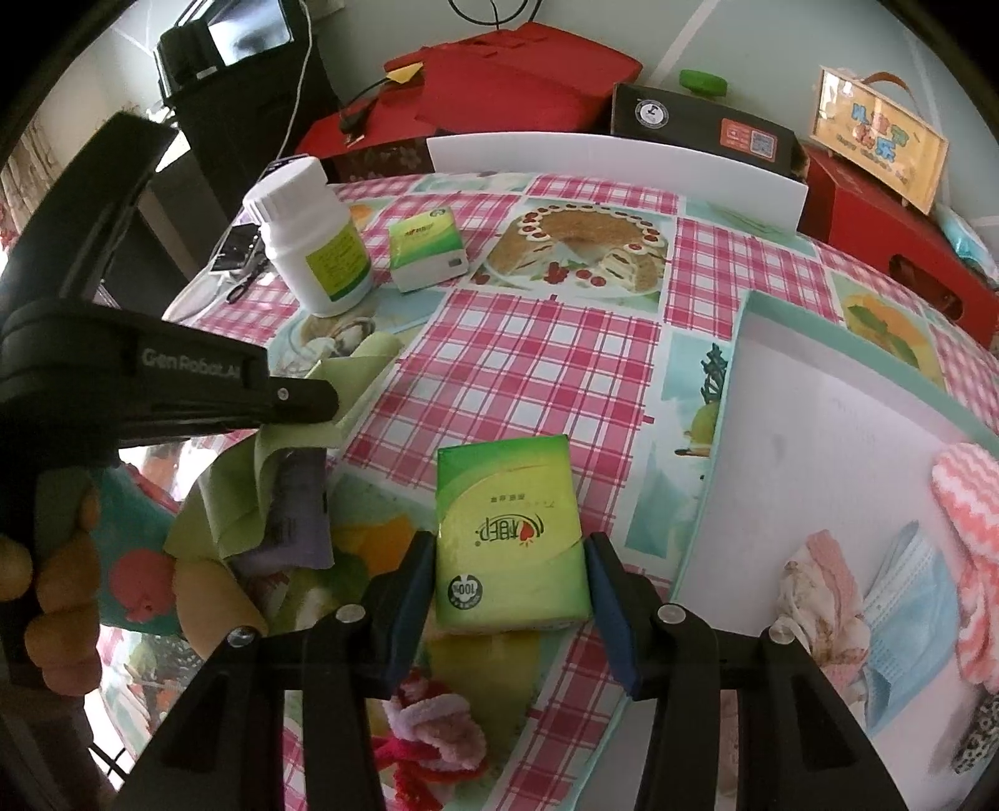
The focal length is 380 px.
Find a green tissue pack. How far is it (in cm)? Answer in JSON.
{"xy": [509, 537], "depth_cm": 11.4}
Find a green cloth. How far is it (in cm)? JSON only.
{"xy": [231, 506], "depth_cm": 12.9}
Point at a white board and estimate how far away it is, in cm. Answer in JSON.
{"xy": [612, 163], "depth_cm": 28.9}
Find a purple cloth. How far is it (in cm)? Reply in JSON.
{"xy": [303, 512], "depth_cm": 13.5}
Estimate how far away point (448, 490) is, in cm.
12.4
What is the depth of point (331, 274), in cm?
20.2
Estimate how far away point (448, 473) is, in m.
0.13
